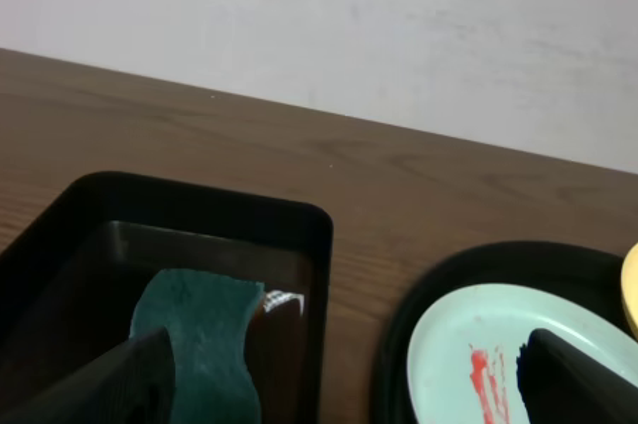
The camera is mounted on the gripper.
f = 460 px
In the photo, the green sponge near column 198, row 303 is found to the left of the gripper.
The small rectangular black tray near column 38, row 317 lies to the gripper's left.
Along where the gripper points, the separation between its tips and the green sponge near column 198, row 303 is 13.8cm.
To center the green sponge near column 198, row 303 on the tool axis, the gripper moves 8.6cm to the left and 10.3cm down.
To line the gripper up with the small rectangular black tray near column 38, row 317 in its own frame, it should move 18.6cm to the left and 11.7cm down.
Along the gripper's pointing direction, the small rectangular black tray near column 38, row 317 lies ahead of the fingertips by 14.1cm.
